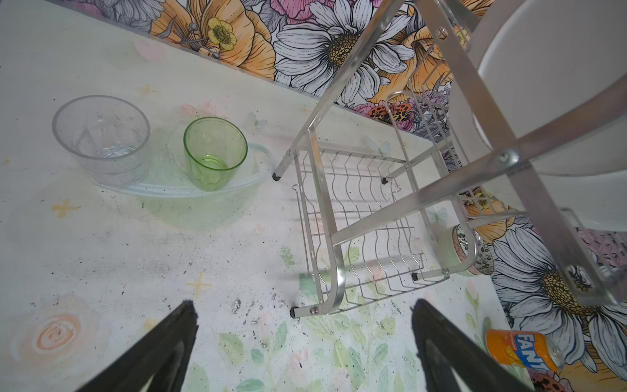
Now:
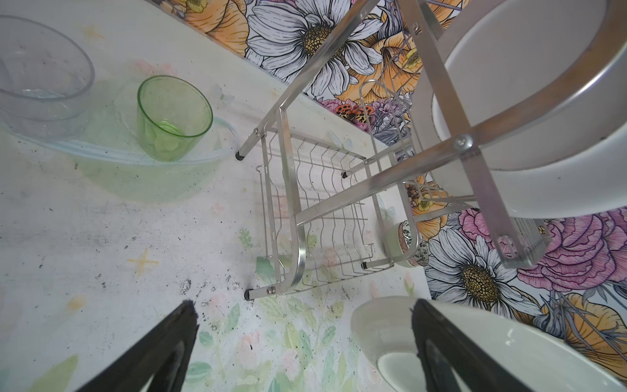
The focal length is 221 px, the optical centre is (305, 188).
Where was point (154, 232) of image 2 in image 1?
[206, 257]
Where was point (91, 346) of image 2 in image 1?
hidden
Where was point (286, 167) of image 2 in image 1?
[319, 188]
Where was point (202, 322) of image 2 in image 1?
[253, 339]
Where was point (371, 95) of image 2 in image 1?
[407, 91]
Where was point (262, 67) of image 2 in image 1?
[290, 86]
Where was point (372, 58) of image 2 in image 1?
[402, 54]
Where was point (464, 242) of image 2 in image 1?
[541, 242]
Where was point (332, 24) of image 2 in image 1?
[356, 31]
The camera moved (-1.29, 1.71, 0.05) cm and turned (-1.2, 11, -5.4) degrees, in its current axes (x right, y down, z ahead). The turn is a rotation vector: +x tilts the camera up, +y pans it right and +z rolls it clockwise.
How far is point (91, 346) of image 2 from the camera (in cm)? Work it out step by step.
Same point in image 1: hidden, so can't triangulate
Estimated depth ≈ 22.5 cm
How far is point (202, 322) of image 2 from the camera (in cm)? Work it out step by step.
Same point in image 1: (253, 339)
Lens distortion: small, but non-square pixels can throw off triangulation
Estimated depth ≈ 29.2 cm
